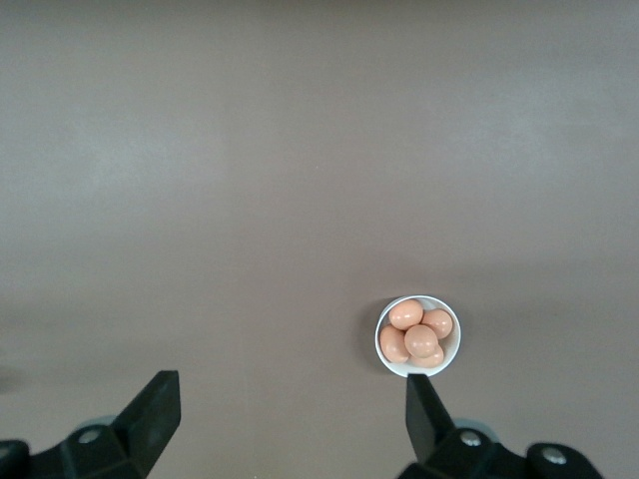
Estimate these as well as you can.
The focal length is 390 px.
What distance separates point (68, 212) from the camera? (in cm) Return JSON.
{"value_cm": 54}
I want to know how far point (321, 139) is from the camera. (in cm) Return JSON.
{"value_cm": 54}
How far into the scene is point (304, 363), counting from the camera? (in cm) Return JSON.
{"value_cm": 58}
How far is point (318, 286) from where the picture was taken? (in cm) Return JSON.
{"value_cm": 56}
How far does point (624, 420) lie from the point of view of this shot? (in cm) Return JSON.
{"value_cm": 60}
